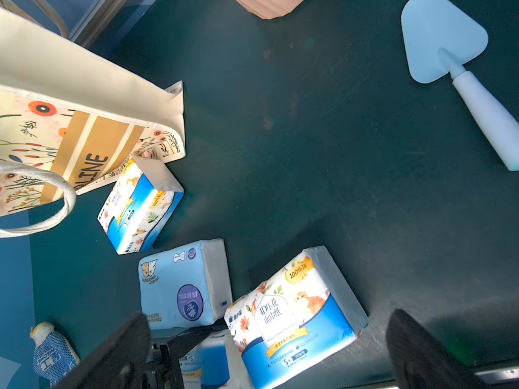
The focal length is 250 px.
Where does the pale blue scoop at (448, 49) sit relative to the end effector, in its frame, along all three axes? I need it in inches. 7.8 right / 3.5 up / 9.6 forward
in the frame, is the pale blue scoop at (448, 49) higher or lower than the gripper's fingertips higher
